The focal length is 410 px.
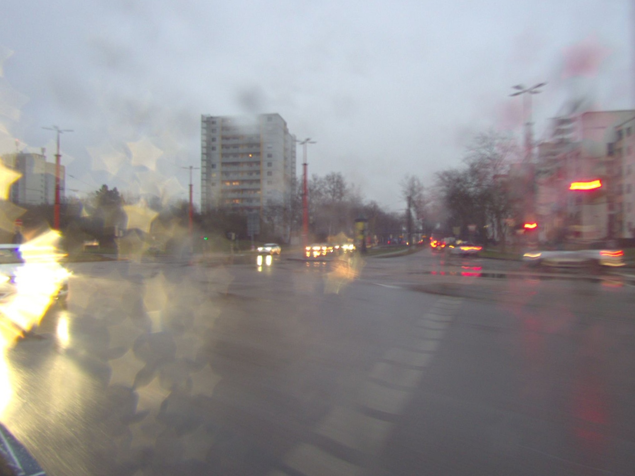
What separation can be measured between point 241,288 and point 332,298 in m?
4.01

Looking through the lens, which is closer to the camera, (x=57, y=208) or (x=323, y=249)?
(x=57, y=208)

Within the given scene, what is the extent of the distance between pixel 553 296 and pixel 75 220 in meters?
68.8

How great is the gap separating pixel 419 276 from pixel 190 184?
50.3 meters

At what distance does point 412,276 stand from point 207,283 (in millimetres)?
8436

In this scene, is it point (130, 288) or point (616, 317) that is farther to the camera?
point (130, 288)

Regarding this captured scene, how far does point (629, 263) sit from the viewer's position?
965 cm

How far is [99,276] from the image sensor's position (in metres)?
19.9

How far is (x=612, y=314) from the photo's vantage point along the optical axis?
296 inches

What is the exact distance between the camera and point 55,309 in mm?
9777

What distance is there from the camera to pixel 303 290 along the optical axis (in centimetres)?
1281

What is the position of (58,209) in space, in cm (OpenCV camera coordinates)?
(-2514, -275, 4124)

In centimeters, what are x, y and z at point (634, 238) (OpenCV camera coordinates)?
(4603, 4, 5863)

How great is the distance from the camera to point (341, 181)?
2864 inches

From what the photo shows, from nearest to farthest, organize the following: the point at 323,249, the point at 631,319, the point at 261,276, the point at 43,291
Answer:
the point at 631,319
the point at 43,291
the point at 261,276
the point at 323,249

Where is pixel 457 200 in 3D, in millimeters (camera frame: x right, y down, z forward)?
(17184, -4410, 50169)

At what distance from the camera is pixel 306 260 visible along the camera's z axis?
44665 millimetres

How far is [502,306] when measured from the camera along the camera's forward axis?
342 inches

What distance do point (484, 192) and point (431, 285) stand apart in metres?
44.8

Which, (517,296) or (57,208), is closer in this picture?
(517,296)

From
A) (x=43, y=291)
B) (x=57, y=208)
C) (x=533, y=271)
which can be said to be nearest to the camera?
(x=43, y=291)

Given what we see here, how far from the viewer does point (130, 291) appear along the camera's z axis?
13048 millimetres

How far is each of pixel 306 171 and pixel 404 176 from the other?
28343mm
